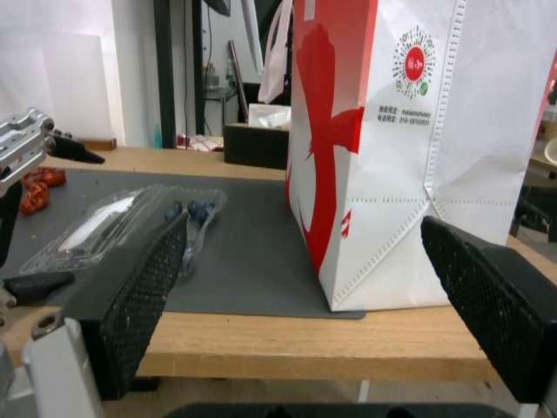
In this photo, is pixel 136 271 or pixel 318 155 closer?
pixel 136 271

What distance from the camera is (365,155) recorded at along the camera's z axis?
256 mm

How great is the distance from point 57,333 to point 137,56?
103.0 centimetres

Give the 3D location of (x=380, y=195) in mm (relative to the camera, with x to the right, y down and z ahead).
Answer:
(97, -11, 272)

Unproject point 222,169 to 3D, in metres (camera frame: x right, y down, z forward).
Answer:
(-0.151, -0.081, 0.728)

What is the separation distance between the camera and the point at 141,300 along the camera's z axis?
3.21 inches

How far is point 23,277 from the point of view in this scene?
29.0cm

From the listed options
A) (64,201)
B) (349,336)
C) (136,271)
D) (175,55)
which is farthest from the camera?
(175,55)

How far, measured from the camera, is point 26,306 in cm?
28.2

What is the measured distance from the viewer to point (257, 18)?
4.483 feet

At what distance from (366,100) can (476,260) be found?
174 mm

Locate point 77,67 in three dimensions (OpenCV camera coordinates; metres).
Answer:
(-0.551, -0.294, 0.748)

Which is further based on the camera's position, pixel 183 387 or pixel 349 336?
pixel 183 387

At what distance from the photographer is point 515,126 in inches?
10.75

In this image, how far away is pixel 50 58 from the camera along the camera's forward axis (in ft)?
2.452

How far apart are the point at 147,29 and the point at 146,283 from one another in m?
1.094

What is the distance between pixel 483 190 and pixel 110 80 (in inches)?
36.13

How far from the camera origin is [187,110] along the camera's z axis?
134.6 cm

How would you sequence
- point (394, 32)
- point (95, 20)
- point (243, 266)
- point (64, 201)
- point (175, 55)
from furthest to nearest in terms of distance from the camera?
point (175, 55) > point (95, 20) > point (64, 201) > point (243, 266) > point (394, 32)

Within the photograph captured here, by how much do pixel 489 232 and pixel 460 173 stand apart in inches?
2.76

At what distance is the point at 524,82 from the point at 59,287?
1.627 ft

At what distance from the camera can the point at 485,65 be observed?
0.833 feet

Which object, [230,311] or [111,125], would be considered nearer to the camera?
[230,311]
